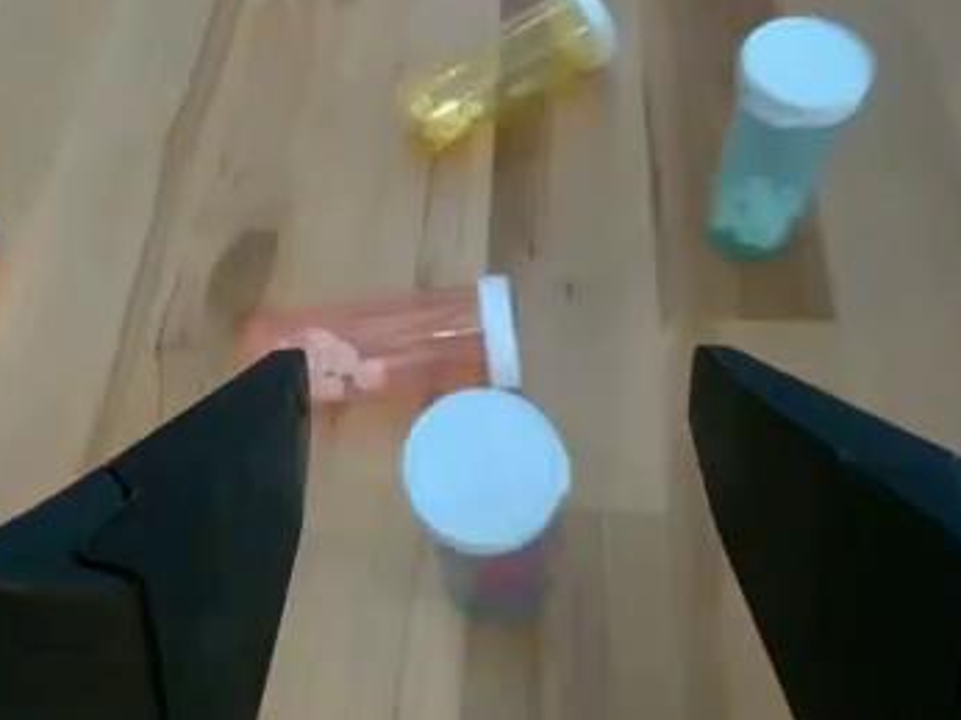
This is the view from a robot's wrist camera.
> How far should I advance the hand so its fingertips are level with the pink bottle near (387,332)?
Estimated 99 mm.
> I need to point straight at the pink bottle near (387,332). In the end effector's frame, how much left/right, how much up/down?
Move the gripper 21 mm left and 44 mm down.
